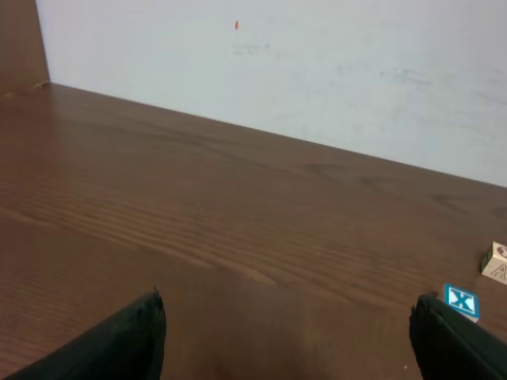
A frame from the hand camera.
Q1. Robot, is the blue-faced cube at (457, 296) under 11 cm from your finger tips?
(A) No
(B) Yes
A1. A

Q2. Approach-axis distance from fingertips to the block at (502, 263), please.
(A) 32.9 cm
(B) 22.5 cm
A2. B

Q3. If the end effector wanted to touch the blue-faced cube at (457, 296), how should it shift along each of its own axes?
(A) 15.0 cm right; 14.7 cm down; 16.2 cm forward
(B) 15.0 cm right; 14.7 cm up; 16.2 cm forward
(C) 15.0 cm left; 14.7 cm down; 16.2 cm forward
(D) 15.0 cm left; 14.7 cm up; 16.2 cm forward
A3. A

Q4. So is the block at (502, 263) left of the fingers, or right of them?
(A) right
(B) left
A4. A

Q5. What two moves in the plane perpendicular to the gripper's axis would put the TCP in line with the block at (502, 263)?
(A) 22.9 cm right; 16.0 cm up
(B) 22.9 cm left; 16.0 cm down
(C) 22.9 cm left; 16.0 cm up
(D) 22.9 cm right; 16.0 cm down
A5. D

